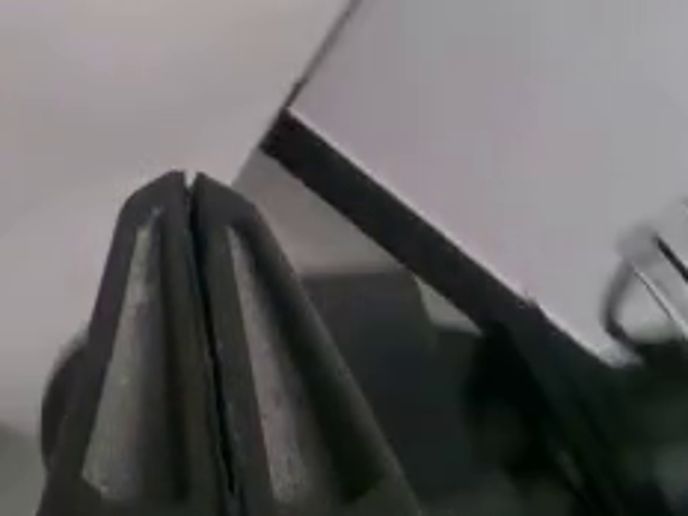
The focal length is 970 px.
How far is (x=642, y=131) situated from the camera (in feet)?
4.775

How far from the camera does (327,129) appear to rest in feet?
5.240

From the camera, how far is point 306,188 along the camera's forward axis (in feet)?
5.360

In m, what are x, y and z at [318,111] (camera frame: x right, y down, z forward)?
(-0.048, -0.238, 1.583)

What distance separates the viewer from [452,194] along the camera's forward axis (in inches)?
62.28

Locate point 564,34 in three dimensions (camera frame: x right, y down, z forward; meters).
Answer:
(0.293, -0.311, 1.432)

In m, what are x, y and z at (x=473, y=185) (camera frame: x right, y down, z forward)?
(0.186, -0.112, 1.562)

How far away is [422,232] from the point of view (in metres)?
1.619

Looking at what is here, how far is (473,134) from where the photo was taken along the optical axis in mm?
1528

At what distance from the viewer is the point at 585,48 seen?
1.432m

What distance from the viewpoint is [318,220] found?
1567 millimetres

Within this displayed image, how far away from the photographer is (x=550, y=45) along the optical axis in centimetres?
144.4
